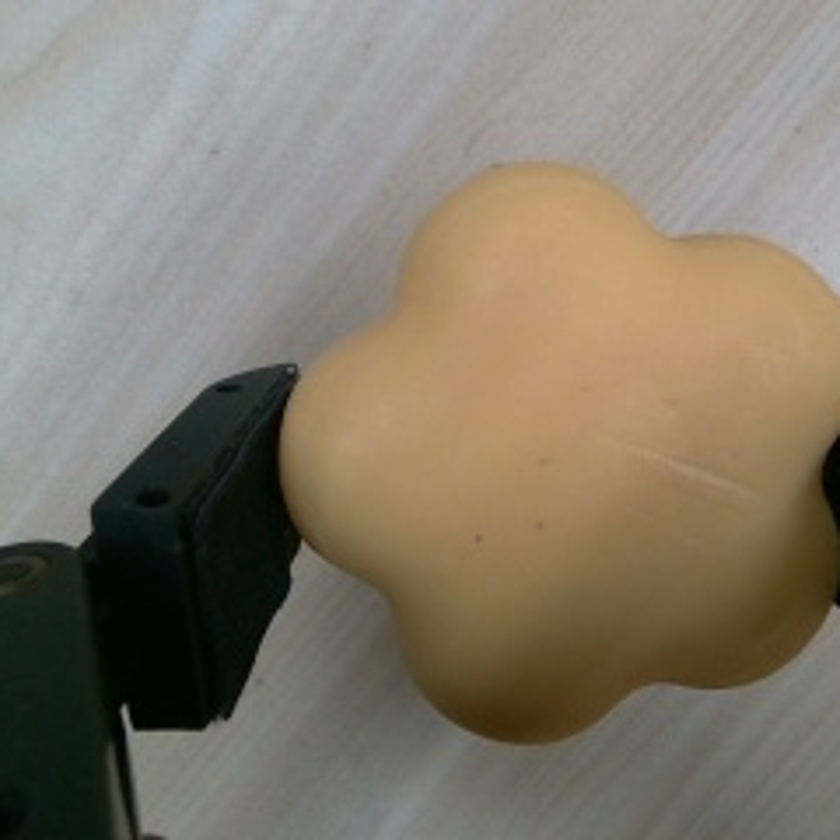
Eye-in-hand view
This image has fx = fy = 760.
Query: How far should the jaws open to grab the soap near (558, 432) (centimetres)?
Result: 6.0 centimetres
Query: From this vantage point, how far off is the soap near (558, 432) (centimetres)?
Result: 7.8 centimetres
